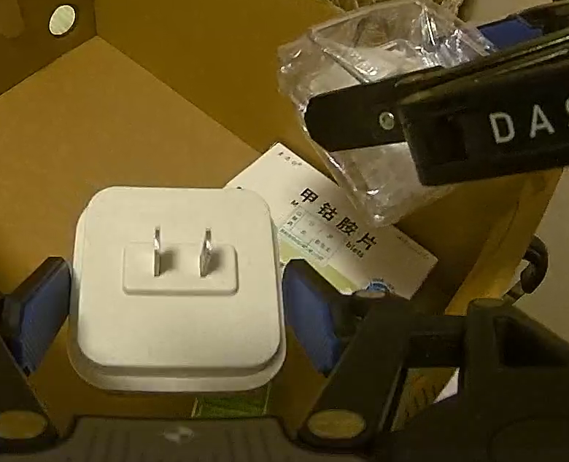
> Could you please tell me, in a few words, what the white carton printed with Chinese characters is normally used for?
Holding medicine tablets
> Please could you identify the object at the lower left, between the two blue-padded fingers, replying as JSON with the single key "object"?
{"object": "white plug adapter"}
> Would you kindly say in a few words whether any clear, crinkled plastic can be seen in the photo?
Yes, there is.
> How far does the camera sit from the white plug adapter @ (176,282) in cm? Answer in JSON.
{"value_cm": 14.1}
